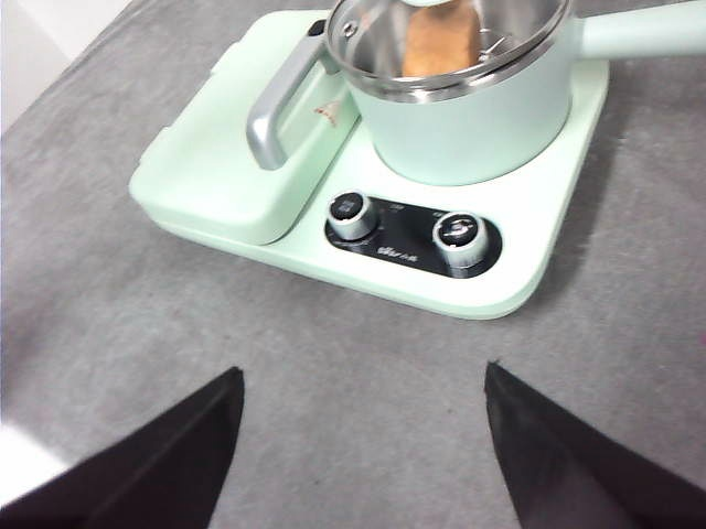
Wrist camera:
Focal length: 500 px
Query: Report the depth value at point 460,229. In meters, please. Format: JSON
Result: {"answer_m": 0.318}
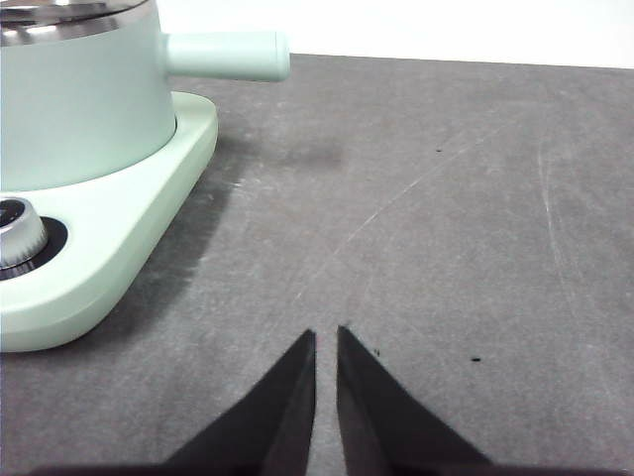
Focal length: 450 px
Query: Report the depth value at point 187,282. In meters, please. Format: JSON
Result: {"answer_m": 0.283}
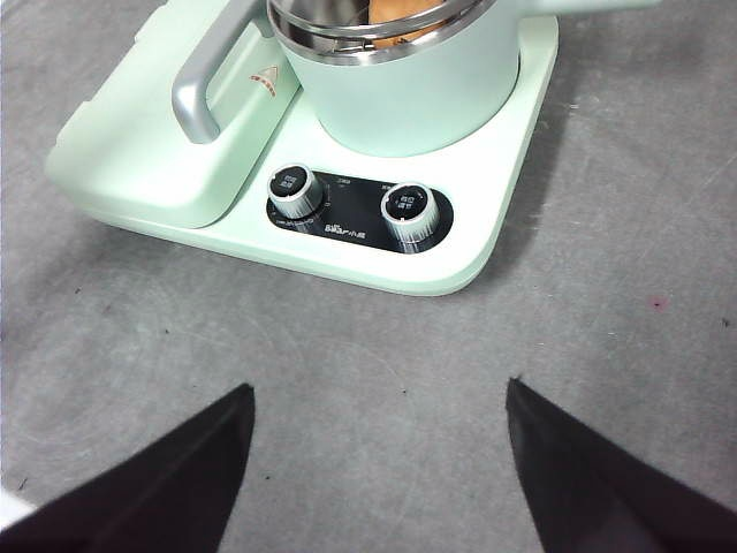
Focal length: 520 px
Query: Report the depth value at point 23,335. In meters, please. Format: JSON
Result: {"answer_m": 0.441}
